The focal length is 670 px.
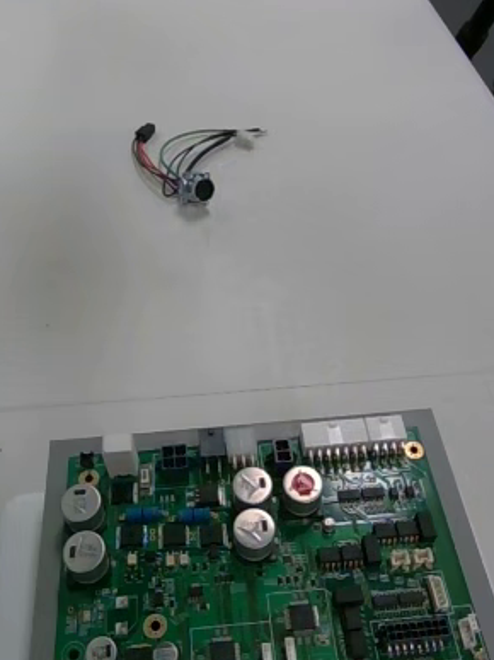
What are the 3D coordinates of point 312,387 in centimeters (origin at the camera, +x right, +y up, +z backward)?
(5.1, -4.5, -52.9)

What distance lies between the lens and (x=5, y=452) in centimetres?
49.0

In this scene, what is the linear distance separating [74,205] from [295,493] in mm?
479

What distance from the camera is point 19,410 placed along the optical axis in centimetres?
51.6

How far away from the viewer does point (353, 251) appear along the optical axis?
63.5cm

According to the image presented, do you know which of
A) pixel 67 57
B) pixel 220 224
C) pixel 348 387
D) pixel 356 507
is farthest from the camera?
pixel 67 57

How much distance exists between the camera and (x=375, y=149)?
747mm

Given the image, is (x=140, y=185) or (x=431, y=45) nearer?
(x=140, y=185)

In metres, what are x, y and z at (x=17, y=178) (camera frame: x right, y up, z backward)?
(-0.249, 0.165, -0.714)

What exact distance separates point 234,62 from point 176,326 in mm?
469

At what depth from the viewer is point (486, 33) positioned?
1213 mm

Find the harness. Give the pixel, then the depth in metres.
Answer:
(188,161), 0.730 metres

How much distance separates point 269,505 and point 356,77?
691mm

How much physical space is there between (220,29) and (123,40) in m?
0.14

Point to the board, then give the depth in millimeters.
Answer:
[271,611], 279 millimeters

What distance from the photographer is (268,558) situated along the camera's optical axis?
293 mm

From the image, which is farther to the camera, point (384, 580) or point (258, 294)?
point (258, 294)

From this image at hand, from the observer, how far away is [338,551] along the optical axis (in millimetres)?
293

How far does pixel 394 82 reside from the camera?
2.753 ft
